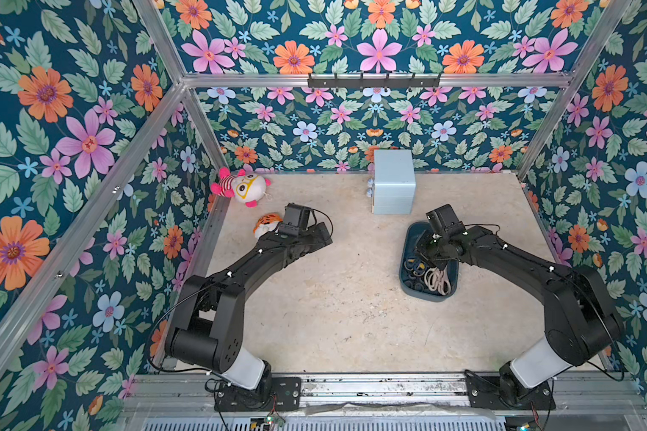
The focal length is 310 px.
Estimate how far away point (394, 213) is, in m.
1.089
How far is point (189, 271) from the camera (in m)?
1.026
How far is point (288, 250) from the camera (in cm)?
65.4
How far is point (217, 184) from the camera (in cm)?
112.0
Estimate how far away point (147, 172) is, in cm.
83.9
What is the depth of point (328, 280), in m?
0.946
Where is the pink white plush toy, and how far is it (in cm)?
(249, 189), 108.8 cm
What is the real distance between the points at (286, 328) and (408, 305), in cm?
35.2
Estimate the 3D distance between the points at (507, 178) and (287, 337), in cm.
98.8
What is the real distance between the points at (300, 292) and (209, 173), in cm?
59.9
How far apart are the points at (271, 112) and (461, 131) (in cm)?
68.2
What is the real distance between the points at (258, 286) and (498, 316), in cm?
67.8
